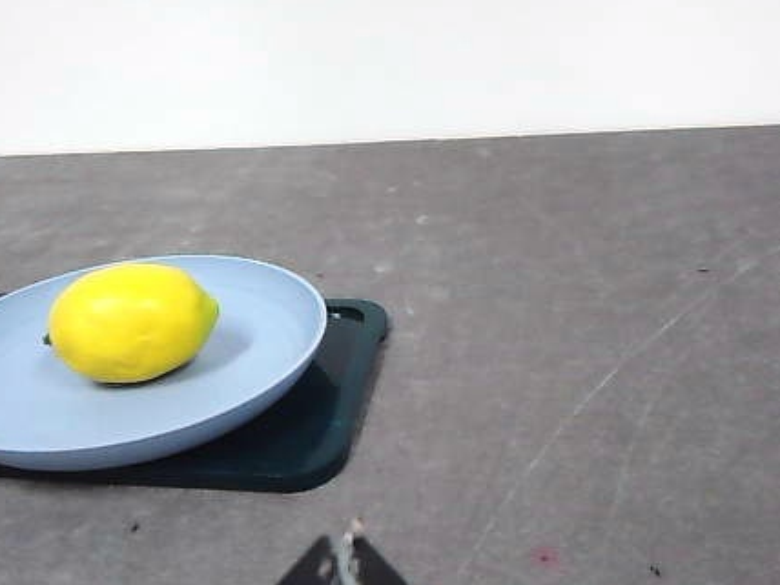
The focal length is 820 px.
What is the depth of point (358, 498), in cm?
34.1
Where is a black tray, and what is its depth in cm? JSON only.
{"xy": [287, 451], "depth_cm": 36.3}
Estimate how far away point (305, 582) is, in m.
0.110
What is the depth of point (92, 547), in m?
0.330
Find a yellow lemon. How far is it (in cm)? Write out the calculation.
Pixel: (126, 323)
Edge pixels: (50, 322), (214, 322)
Size in the image = 214 - 50 = 164 px
Real size: about 7.7 cm
Depth = focal length * real size / size in the image = 820 * 7.7 / 164 = 38.5 cm
